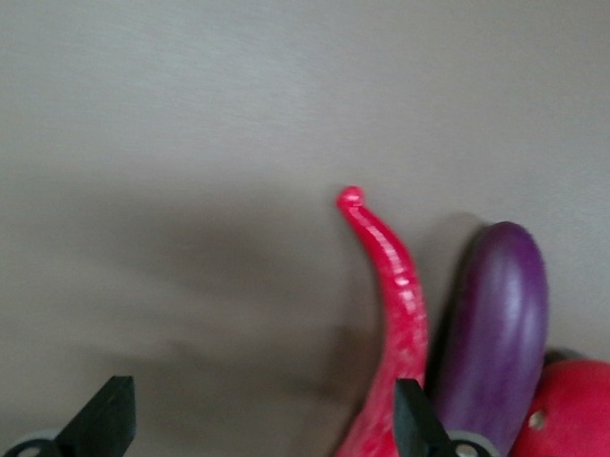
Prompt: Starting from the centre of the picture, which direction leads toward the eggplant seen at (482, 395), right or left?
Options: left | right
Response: right

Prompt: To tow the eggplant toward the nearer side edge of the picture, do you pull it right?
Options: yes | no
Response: yes

